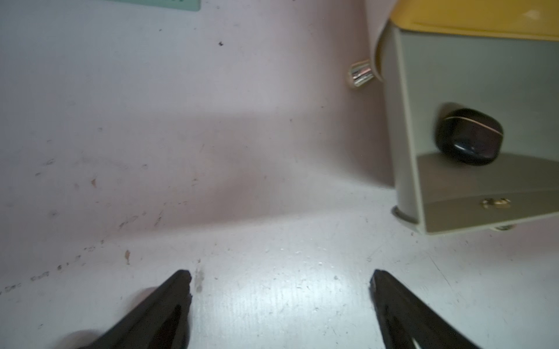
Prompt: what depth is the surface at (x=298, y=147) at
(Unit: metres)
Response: 0.191 m, roughly.

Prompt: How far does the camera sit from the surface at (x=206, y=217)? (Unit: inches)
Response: Somewhere near 6.8 in.

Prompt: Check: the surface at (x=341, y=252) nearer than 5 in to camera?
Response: No

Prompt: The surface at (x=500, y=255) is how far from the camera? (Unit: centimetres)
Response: 22.1 cm from the camera.

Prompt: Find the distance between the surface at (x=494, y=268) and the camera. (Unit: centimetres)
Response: Looks like 21.9 cm.

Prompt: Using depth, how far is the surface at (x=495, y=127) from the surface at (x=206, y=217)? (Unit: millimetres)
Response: 280 mm

